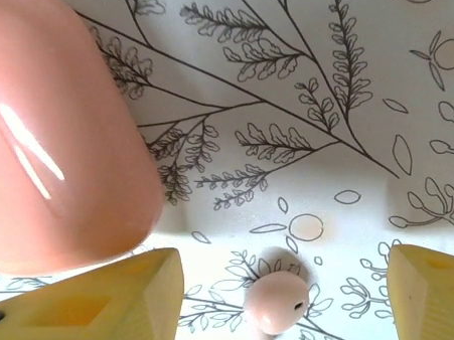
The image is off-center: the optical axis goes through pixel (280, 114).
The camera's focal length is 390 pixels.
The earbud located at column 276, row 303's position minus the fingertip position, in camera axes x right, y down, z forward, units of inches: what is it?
-0.1, 0.5, 0.3
